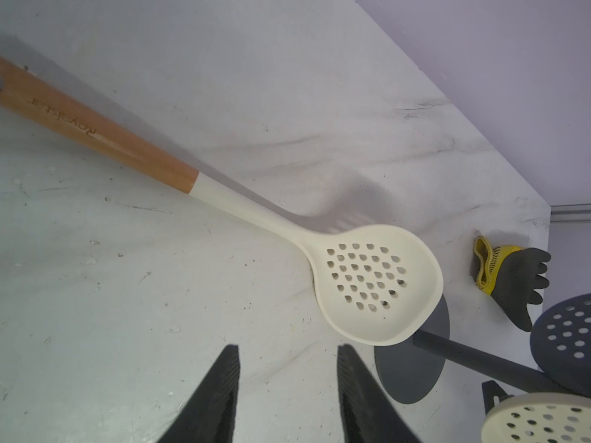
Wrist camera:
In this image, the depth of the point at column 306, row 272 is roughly 23.3 cm.
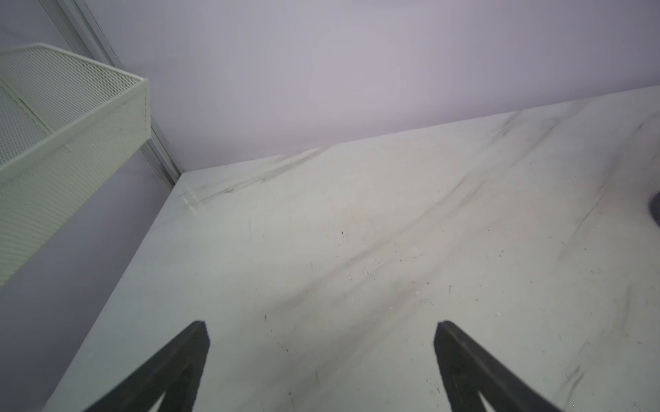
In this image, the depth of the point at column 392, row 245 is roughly 27.8 cm.
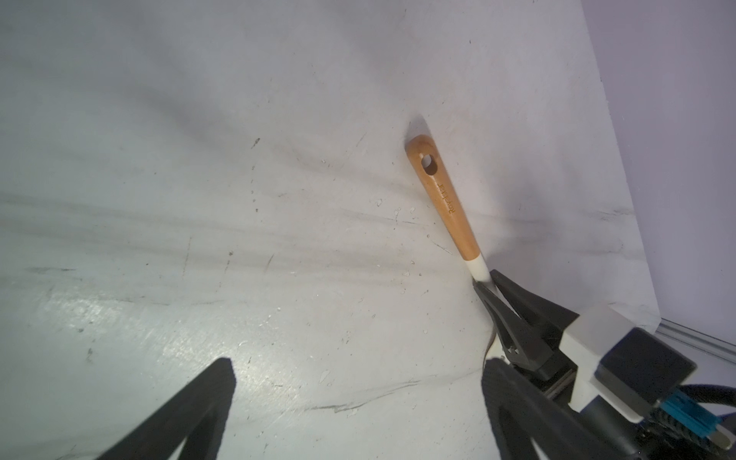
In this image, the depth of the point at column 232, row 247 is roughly 16.5 cm.
